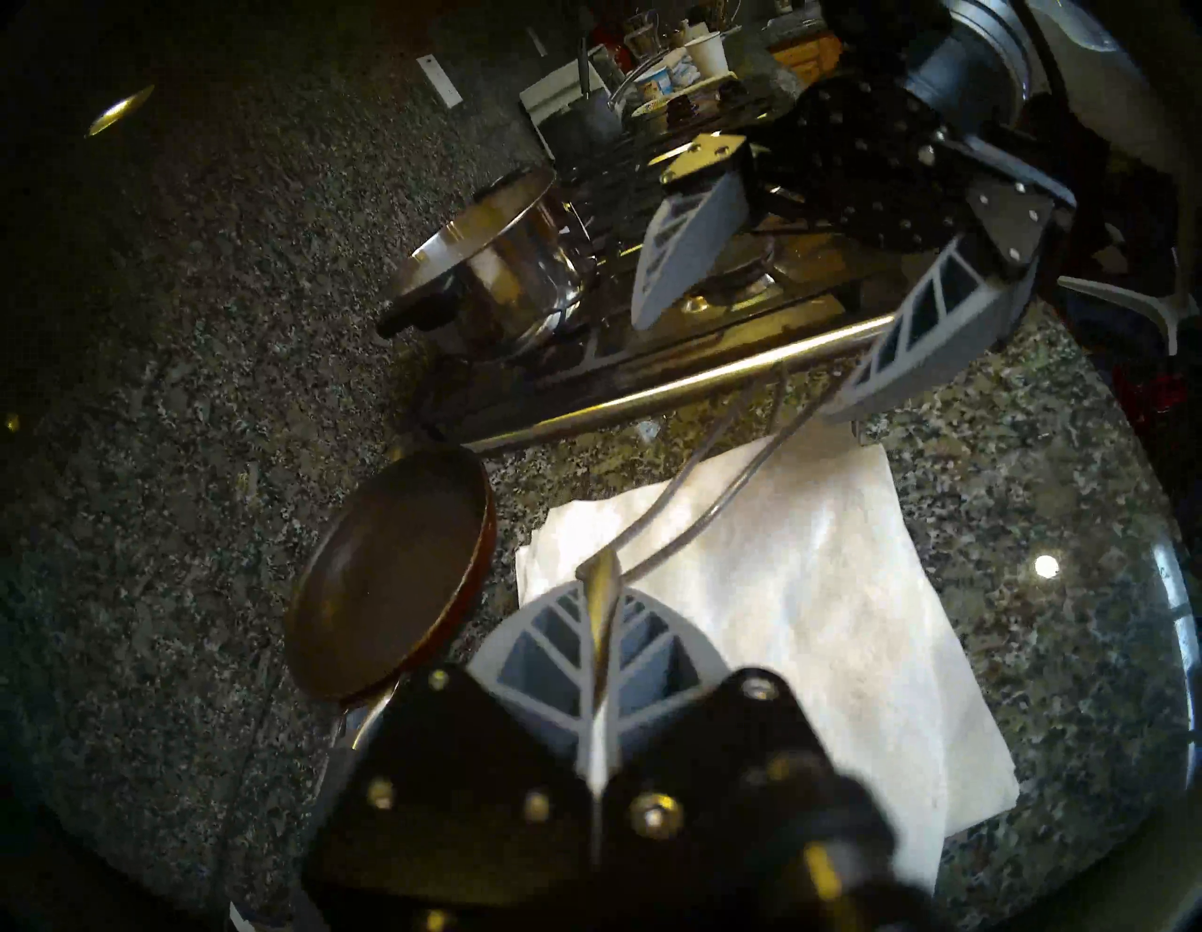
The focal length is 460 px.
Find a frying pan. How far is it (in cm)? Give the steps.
Position in the image: (390, 584)
Edges: (321, 698), (468, 451)
Size in the image = √((468 - 321)² + (698 - 451)²) = 287 px
Actual size ≈ 20.3 cm
Depth = focal length × actual size / size in the image = 460 × 20.3 / 287 = 32.5 cm
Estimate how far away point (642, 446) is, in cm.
32.6
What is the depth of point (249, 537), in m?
0.373
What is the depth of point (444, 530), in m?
0.360
